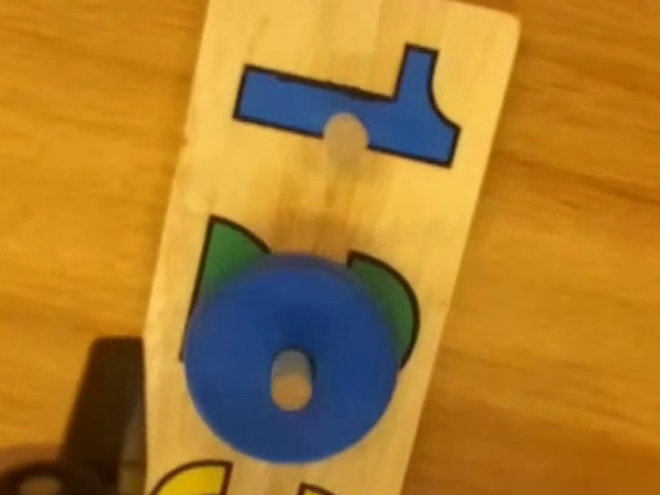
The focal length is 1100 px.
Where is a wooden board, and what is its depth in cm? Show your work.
Location: (317, 38)
Edge pixels: (159, 253), (444, 318)
Apparent size = sqrt((444 - 159)^2 + (318 - 253)^2) = 292 px
Real size ≈ 5.6 cm
Depth = focal length * real size / apparent size = 1100 * 5.6 / 292 = 21.1 cm
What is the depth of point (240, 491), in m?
0.220
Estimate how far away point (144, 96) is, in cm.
21.0
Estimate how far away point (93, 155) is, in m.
0.213
